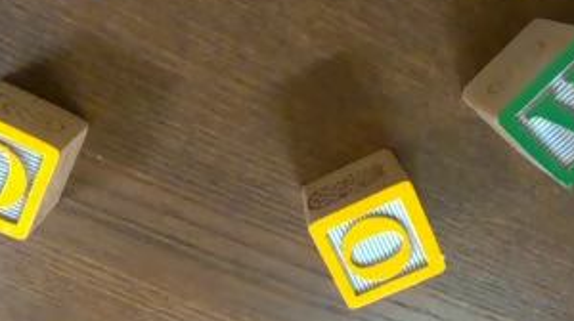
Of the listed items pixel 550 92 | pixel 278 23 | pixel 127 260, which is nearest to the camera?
pixel 550 92

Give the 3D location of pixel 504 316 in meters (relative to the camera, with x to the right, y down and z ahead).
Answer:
(0.075, 0.054, 0.213)

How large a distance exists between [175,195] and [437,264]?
0.273 feet

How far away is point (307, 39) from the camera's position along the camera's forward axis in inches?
7.26

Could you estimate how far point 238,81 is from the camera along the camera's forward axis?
187 mm

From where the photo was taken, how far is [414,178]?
0.20 meters

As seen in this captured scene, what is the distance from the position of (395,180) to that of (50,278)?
0.393 ft

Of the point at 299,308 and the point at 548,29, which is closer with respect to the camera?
the point at 548,29

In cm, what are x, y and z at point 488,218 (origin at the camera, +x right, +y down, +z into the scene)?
(6.5, 1.9, 20.2)

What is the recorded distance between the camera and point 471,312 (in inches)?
8.37

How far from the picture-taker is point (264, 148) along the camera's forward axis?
0.19 metres

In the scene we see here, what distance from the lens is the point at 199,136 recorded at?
19.2 centimetres

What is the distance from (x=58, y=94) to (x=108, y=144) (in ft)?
0.07

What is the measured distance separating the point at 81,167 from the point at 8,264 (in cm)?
4.5

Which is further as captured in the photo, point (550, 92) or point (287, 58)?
point (287, 58)

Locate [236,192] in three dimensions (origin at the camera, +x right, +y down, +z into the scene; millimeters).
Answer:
(-16, 10, 197)

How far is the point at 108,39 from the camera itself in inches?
7.19

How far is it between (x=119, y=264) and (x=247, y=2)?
94 mm

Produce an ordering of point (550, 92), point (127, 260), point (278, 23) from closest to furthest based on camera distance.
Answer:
point (550, 92) → point (278, 23) → point (127, 260)

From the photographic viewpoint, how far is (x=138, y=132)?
0.627ft

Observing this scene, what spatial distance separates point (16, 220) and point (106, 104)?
0.146 feet

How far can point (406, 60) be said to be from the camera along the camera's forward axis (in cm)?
18.7

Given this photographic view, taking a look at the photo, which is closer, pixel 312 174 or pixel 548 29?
pixel 548 29
